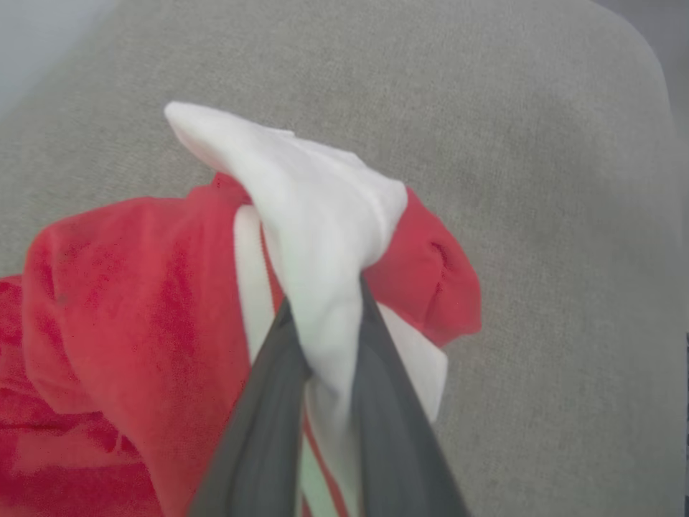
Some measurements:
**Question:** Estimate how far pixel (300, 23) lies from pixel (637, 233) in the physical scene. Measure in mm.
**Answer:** 325 millimeters.

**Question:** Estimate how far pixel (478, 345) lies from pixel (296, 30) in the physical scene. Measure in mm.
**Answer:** 294 millimeters.

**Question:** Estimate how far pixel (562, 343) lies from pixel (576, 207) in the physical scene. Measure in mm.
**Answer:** 107 millimeters.

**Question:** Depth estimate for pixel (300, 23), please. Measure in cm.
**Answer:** 30.5 centimeters.

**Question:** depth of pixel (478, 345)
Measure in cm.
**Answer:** 19.5 centimeters.

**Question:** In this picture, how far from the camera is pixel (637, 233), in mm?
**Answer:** 253 millimeters.

